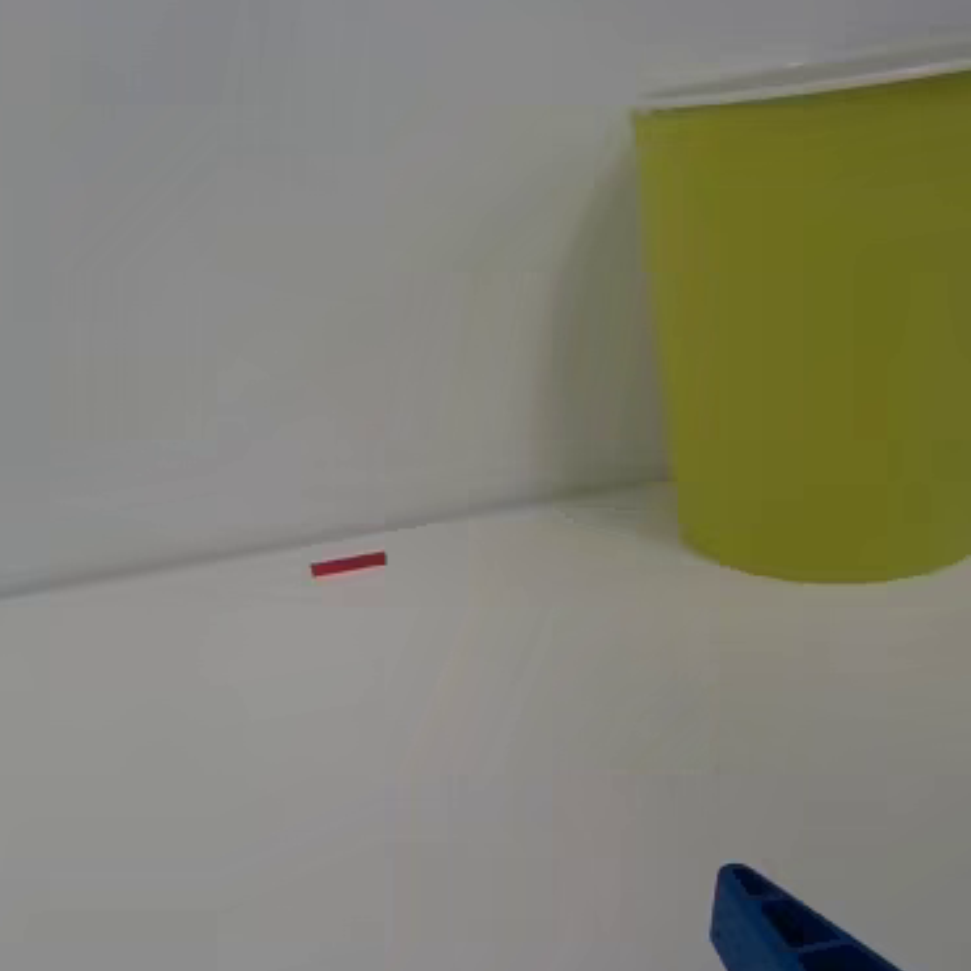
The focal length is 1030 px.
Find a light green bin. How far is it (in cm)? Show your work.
Position in the image: (815, 317)
Edge pixels: (800, 78), (831, 583)
Apparent size = √((831 − 800)² + (583 − 78)²) = 506 px
Real size ≈ 23.3 cm
Depth = focal length × real size / apparent size = 1030 × 23.3 / 506 = 47.4 cm
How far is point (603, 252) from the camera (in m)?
0.59
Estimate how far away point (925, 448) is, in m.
0.47
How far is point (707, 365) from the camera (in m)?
0.50
